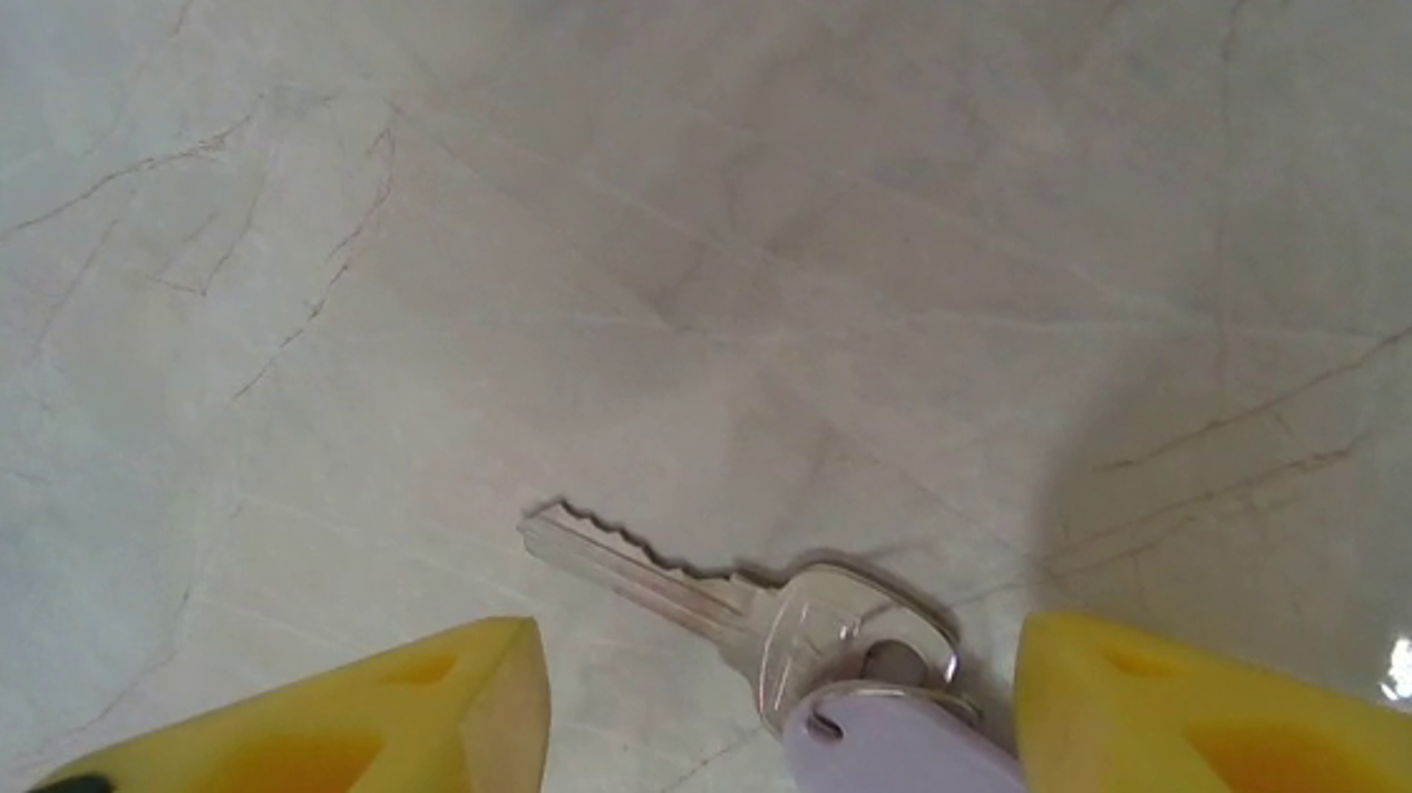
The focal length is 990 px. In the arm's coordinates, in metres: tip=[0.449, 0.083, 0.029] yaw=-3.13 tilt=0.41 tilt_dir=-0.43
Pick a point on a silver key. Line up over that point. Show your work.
Silver key: at (804, 630)
Where the gripper would land: (831, 573)
Offset right in the picture ≈ -0.003 m
Offset up in the picture ≈ -0.008 m
Picture right, in the arm's axes = (cos(yaw), sin(yaw)) = (cos(-3.13), sin(-3.13)) = (-1.000, -0.012)
Picture up, in the arm's axes = (-sin(yaw), cos(yaw)) = (0.012, -1.000)
Move = offset right * picture right + offset up * picture up = -0.003 * (-1.000, -0.012) + (-0.008) * (0.012, -1.000) = (0.003, 0.008) m
Goal = tip + move = (0.449, 0.083) + (0.003, 0.008) = (0.452, 0.091) m
Length of the move = sqrt(0.003^2 + 0.008^2) = 0.009 m
Lined up already (within 0.02 m)? 0.009 < 0.02, so yes
